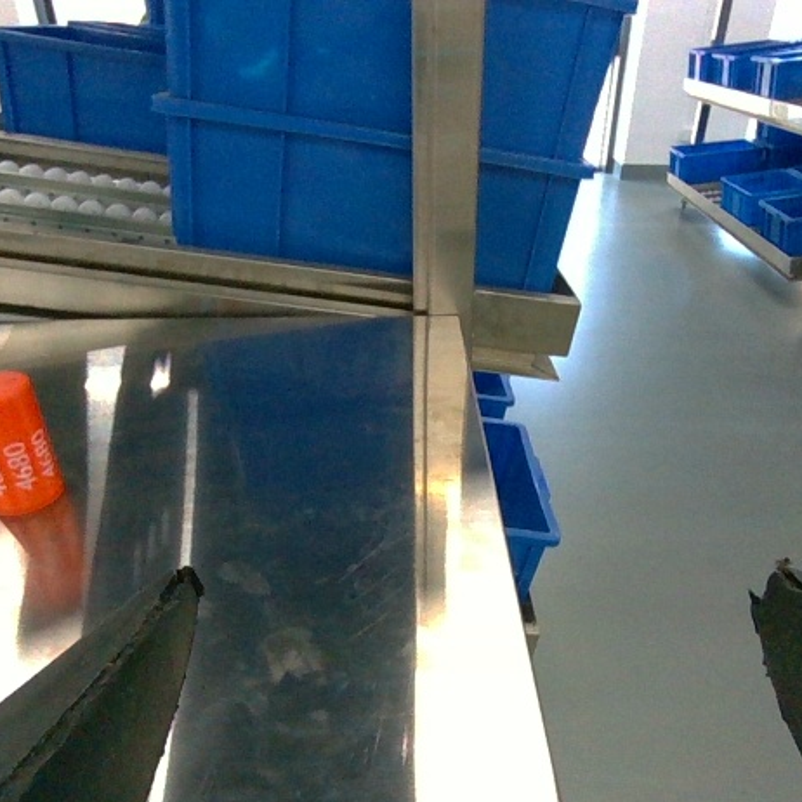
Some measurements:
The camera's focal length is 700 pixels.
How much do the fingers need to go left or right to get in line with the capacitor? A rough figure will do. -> That's 26 cm left.
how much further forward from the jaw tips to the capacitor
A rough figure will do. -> Approximately 28 cm.
